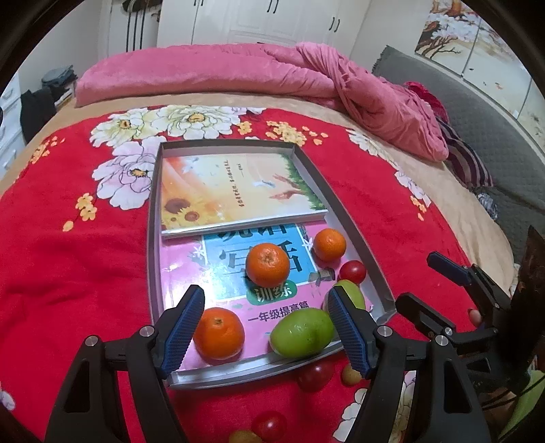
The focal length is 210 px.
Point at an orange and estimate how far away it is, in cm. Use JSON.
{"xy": [267, 262], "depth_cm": 18.1}
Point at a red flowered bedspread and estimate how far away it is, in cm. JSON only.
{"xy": [91, 207], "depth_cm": 18.9}
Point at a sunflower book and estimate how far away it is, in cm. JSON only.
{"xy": [213, 193], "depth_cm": 24.9}
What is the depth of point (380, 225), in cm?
29.7
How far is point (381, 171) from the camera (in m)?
0.389
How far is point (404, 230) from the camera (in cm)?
30.6
